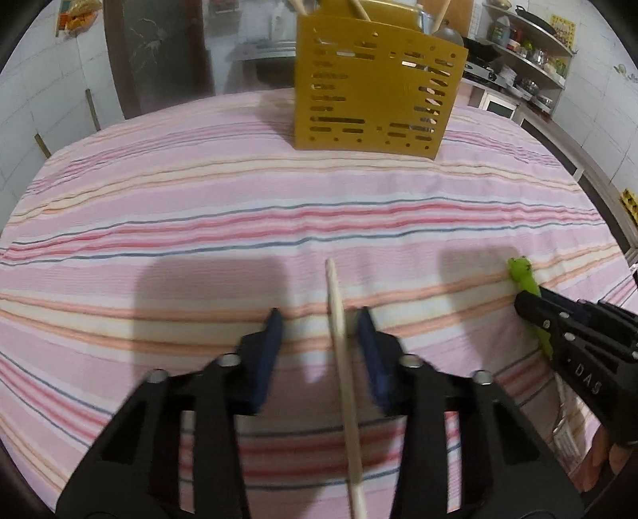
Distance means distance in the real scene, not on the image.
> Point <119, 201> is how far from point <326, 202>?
18.5 cm
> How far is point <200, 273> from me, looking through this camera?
13.5 cm
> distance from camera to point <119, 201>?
16.4 cm
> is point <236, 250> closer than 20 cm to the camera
Yes
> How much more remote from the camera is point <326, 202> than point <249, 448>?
8.9 cm
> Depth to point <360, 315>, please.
11.6 cm
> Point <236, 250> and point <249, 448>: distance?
11.2 cm
